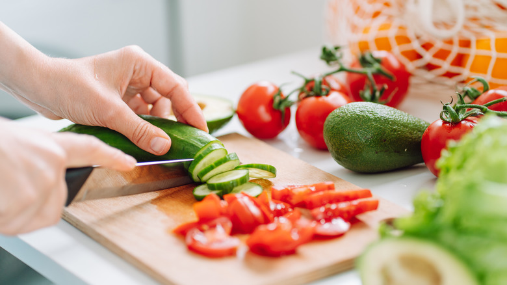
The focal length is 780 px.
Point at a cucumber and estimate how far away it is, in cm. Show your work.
Position in the image: (173, 128)
Opposite edges: (60, 131), (217, 140)
Size in pixels = sqrt((217 - 60)**2 + (140 - 131)**2) = 157 px
True size ~ 15.2 cm
Depth = focal length * true size / size in pixels = 780 * 15.2 / 157 = 75.5 cm
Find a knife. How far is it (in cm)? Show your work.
Position in the image: (125, 179)
Opposite edges: (67, 186), (187, 172)
Size in pixels = sqrt((187 - 67)**2 + (186 - 172)**2) = 121 px
True size ~ 10.8 cm
Depth = focal length * true size / size in pixels = 780 * 10.8 / 121 = 69.6 cm
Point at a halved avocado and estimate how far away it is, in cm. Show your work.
Position in the image: (214, 110)
Opposite edges: (171, 115), (232, 117)
Size in pixels = sqrt((232 - 171)**2 + (117 - 115)**2) = 61 px
True size ~ 6.8 cm
Depth = focal length * true size / size in pixels = 780 * 6.8 / 61 = 87.0 cm
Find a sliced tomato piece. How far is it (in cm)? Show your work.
Position in the image: (333, 197)
Opposite edges: (303, 201), (370, 192)
Size in pixels = sqrt((370 - 303)**2 + (201 - 192)**2) = 68 px
True size ~ 5.9 cm
Depth = focal length * true size / size in pixels = 780 * 5.9 / 68 = 67.7 cm
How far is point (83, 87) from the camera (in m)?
0.736
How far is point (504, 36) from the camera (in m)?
0.822
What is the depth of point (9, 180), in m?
0.554
